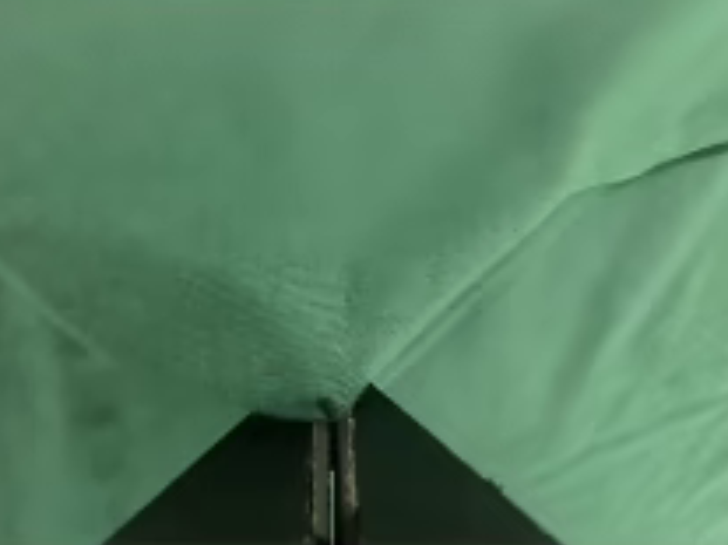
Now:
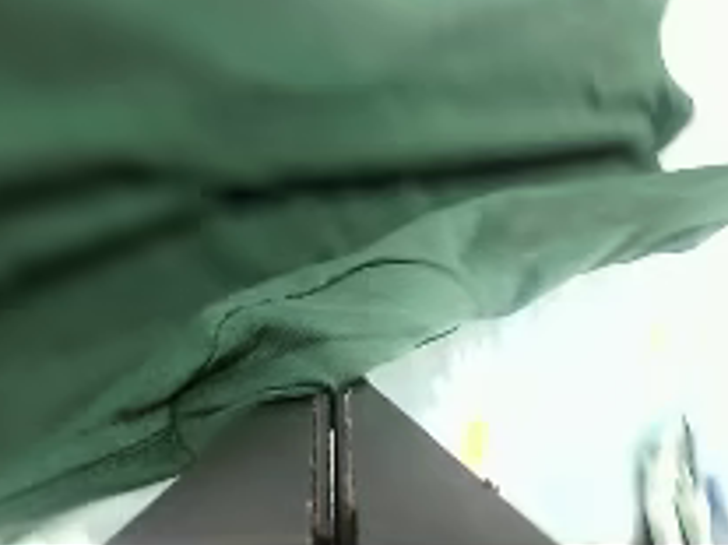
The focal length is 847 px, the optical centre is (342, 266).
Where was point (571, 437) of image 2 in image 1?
out of view
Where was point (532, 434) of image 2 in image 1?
out of view
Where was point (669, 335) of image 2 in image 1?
out of view
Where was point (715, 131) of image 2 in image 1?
out of view
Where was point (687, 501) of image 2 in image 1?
out of view
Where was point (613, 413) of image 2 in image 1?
out of view
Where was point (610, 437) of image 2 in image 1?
out of view
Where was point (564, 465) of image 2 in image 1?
out of view
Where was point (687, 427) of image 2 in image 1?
out of view
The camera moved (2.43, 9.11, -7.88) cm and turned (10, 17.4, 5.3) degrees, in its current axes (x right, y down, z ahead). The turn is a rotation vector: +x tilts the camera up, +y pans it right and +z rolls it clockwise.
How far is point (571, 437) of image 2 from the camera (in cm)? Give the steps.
In image 1: out of view, so can't triangulate
Estimated depth ≈ 61.0 cm
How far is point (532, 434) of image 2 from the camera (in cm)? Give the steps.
In image 1: out of view, so can't triangulate
Estimated depth ≈ 56.4 cm
